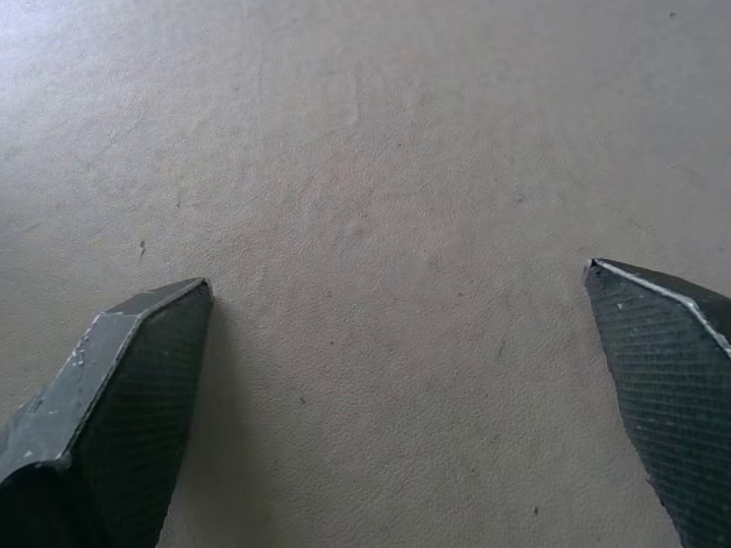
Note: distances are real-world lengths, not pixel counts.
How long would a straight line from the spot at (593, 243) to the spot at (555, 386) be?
around 0.03 m
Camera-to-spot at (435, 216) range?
around 0.11 m
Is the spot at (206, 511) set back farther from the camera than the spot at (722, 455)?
yes
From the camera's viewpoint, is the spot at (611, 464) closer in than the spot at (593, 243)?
yes
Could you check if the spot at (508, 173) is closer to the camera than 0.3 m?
yes
